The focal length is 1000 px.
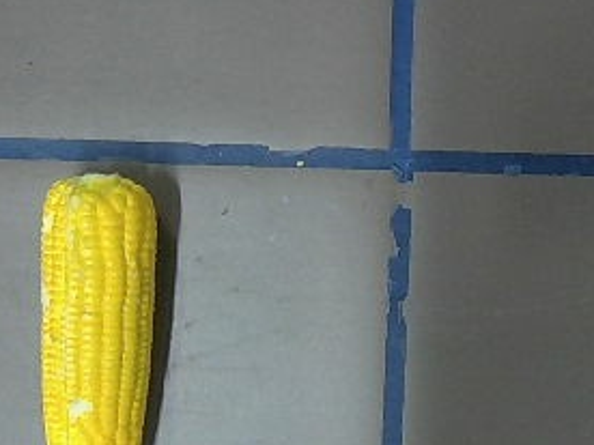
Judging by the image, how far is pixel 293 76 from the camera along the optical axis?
469 millimetres

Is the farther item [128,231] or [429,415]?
[429,415]

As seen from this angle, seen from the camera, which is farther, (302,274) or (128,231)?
(302,274)

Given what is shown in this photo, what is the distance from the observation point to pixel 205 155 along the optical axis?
18.76 inches

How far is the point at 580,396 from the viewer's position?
1.564ft

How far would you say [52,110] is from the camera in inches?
18.88

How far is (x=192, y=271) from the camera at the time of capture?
0.484 m

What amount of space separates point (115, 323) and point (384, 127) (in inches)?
5.99

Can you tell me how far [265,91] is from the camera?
471 millimetres

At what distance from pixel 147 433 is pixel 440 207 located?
0.183 metres

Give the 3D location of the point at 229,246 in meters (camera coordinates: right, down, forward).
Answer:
(-0.032, 0.012, 0.481)

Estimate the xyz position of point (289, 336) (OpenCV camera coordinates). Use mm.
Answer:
(-4, 56, 484)

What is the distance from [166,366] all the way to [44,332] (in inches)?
2.49

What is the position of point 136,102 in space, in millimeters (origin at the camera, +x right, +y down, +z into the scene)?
(-74, -55, 476)

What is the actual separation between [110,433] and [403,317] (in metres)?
0.147

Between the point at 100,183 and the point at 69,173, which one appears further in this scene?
the point at 69,173

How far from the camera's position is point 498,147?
466 millimetres

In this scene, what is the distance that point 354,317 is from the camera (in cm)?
48.1

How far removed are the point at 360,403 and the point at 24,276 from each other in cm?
17.4

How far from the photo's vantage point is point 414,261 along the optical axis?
0.475 m

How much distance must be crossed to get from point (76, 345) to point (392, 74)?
0.189 metres
